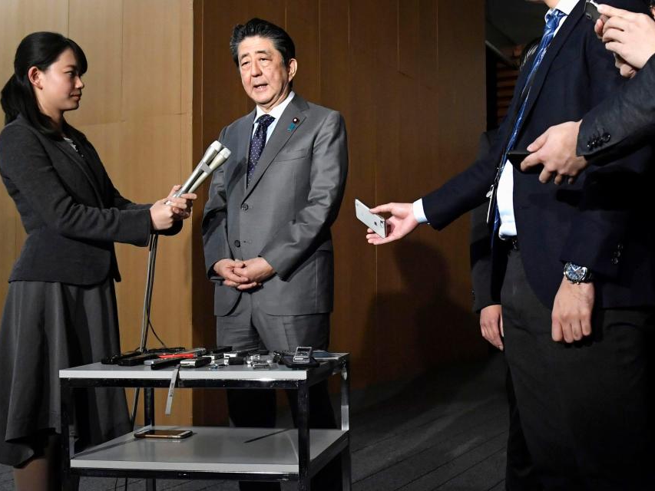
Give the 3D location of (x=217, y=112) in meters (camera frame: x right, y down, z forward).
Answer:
(-0.61, -0.74, 4.06)

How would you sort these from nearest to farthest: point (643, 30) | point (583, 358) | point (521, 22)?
point (643, 30)
point (583, 358)
point (521, 22)

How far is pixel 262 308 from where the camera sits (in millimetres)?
2249

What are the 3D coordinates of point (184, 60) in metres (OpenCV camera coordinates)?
(-0.77, -1.00, 3.95)

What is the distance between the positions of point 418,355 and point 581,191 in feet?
16.7

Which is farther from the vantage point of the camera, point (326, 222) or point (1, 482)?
point (1, 482)

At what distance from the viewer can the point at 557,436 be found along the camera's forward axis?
4.93 ft

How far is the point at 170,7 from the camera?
3.99 meters

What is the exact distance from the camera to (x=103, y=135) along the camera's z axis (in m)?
4.20

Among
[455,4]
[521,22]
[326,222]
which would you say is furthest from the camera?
[521,22]

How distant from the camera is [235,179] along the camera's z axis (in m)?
2.44

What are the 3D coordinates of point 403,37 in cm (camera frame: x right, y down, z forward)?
(65, -177, 627)

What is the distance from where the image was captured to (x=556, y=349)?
1.47m

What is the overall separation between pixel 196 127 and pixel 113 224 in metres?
1.87

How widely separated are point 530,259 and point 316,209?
913 mm

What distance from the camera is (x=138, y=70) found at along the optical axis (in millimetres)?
4097

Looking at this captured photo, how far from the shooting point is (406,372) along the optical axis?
6168 millimetres

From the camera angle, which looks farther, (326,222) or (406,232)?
(326,222)

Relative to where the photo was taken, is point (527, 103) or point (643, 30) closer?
point (643, 30)

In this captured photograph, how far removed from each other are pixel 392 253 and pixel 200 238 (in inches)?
92.6

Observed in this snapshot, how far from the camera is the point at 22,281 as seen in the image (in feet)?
6.81

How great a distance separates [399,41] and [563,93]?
4900 mm

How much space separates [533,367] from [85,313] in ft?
4.21
